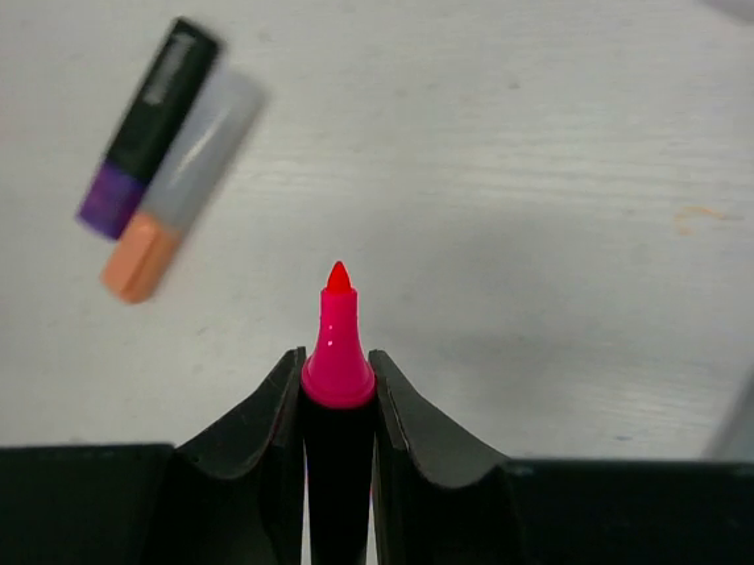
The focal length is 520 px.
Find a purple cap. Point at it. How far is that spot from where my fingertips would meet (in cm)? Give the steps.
Where the fingertips would meet: pixel (337, 343), depth: about 14.9 cm
Purple cap: pixel (114, 196), depth: about 24.6 cm
Forward = object depth - fingertip depth = 24.6 - 14.9 = 9.7 cm
Right of the fingertips: about -10.7 cm
Down from the fingertips: about -5.8 cm
Total distance = sqrt(forward^2 + right^2 + down^2) = sqrt(9.7^2 + (-10.7)^2 + (-5.8)^2) = 15.6 cm
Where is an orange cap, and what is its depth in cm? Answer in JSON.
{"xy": [145, 249], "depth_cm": 24.2}
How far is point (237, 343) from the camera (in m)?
0.251
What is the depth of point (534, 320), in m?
0.207
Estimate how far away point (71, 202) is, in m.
0.274
